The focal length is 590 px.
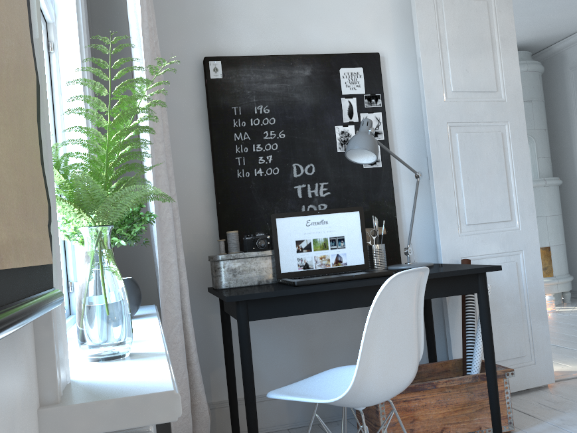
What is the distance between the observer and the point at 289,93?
3.06 metres

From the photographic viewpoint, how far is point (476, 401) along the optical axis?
2601mm

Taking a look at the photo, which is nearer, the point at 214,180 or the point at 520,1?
the point at 214,180

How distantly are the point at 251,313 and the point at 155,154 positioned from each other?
0.70m

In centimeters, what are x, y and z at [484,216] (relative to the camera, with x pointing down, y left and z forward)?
(0, -105, 320)

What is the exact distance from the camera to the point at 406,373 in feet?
6.07

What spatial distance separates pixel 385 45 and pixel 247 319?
5.95 ft

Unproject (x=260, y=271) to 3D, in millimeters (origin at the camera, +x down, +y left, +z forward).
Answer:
(249, 126, 2643)

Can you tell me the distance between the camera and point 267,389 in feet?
9.80

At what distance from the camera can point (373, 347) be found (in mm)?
1747

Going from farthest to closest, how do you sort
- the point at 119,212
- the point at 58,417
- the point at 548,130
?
the point at 548,130
the point at 119,212
the point at 58,417

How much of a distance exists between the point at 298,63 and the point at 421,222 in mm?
1084

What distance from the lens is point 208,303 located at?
2945mm

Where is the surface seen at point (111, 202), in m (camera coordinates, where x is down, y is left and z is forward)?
(-0.03, 0.33, 1.10)

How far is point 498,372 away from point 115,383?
7.02 feet

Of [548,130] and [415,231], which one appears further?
[548,130]

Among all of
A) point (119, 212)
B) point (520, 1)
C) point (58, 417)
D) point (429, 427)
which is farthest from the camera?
point (520, 1)

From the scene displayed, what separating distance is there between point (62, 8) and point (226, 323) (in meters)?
1.50

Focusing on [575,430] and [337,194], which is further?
[337,194]

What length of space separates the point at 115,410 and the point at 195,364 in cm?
148

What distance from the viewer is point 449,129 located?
315 cm

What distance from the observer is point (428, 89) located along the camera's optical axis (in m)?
3.12

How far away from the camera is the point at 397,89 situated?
10.7 ft
